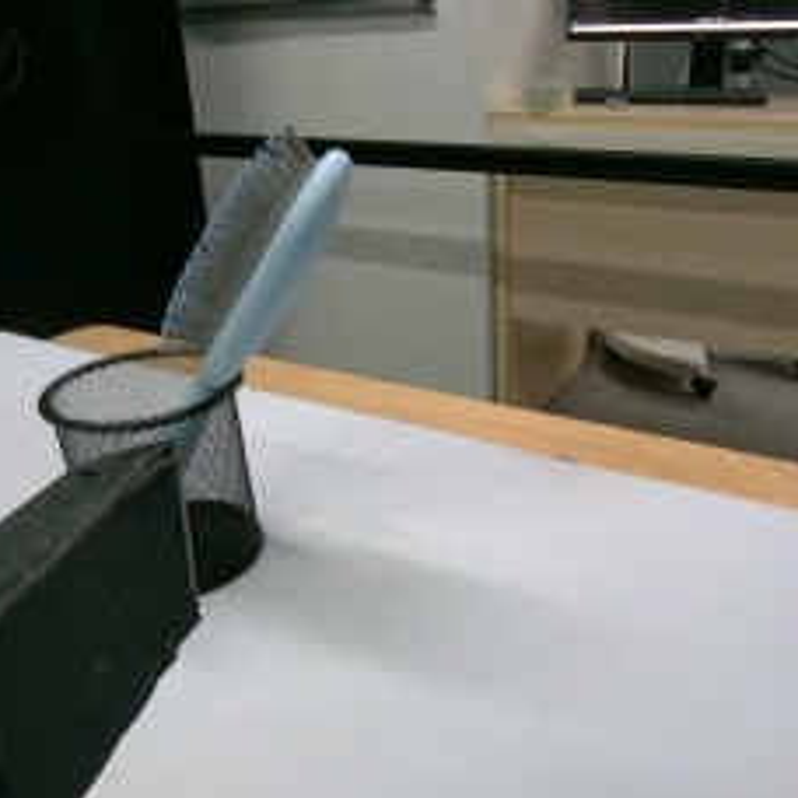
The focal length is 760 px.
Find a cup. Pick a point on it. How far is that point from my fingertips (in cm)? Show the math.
Where the fingertips would meet: pixel (537, 463), depth ≈ 11.2 cm
Cup: pixel (127, 379), depth ≈ 38.2 cm
Ahead = object depth − fingertip depth = 38.2 − 11.2 = 27.0 cm
Right of the fingertips ≈ -18.5 cm
Down from the fingertips ≈ -2.6 cm
Distance = √(ahead² + right² + down²) = √(27.0² + (-18.5)² + (-2.6)²) = 32.8 cm
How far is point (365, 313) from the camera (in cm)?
174.2
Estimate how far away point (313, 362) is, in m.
1.863
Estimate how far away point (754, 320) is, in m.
1.425
